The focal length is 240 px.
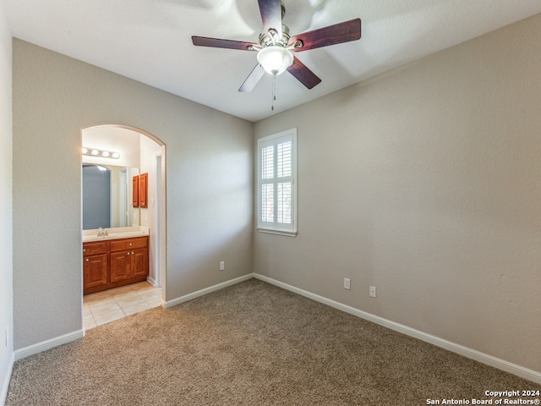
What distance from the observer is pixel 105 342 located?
2.26 meters

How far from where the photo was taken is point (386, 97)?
2.48 m

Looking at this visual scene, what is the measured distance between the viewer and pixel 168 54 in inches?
85.9

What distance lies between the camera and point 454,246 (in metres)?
2.09

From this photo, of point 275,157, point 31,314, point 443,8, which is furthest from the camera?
point 275,157

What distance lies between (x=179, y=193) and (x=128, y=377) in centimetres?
193

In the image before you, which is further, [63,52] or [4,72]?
[63,52]

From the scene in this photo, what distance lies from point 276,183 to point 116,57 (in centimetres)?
234

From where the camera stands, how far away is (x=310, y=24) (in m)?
1.83

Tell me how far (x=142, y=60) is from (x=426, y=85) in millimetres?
2719

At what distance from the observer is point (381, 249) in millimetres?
2529

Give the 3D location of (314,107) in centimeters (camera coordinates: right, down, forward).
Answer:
(58, -126, 312)

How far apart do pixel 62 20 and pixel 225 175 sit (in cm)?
223

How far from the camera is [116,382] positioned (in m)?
1.76

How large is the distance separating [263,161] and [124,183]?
256 centimetres

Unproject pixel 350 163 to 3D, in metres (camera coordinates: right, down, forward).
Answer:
(0.94, -0.46, 2.78)

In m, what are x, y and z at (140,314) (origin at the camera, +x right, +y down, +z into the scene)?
(-1.54, 1.32, 2.80)

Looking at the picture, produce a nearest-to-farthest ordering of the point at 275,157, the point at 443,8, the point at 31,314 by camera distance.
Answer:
the point at 443,8
the point at 31,314
the point at 275,157

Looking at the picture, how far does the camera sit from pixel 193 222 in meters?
3.22

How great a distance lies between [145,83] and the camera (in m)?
2.72

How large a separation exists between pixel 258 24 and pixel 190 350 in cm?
280

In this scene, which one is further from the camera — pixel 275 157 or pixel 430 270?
pixel 275 157
